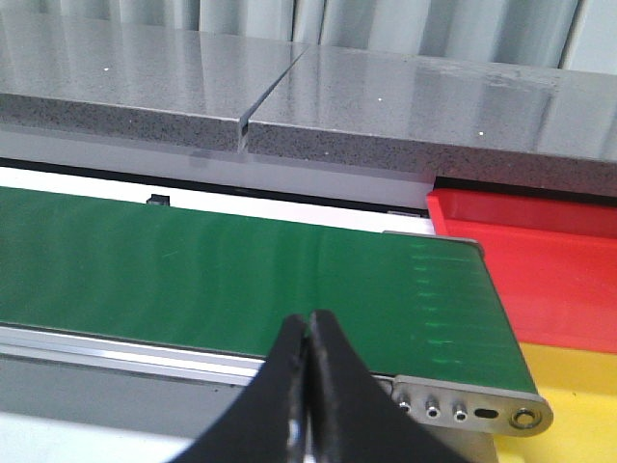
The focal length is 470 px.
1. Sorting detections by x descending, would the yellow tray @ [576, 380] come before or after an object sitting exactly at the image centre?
Before.
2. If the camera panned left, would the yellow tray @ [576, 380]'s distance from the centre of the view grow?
Yes.
